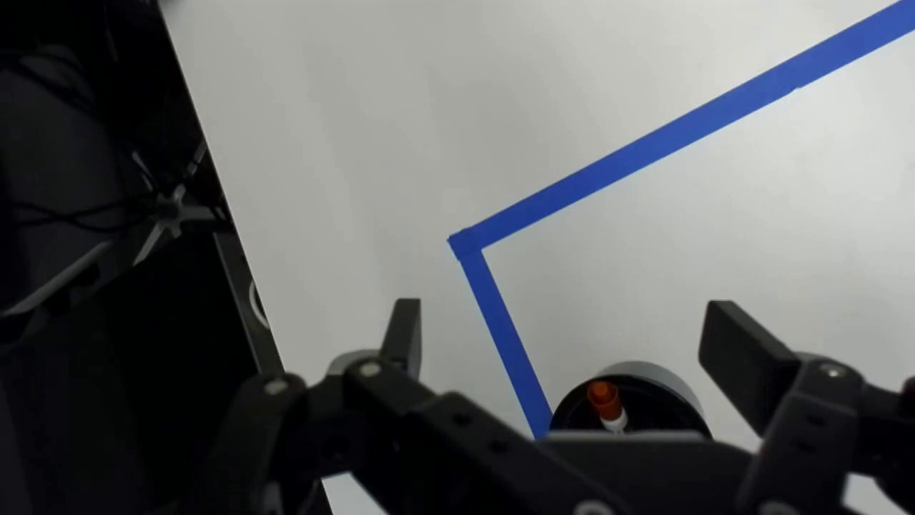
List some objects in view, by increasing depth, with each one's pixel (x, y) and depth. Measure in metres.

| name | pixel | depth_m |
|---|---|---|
| orange capped marker | [603, 395] | 0.324 |
| blue tape | [897, 20] | 0.363 |
| blue tape | [534, 404] | 0.459 |

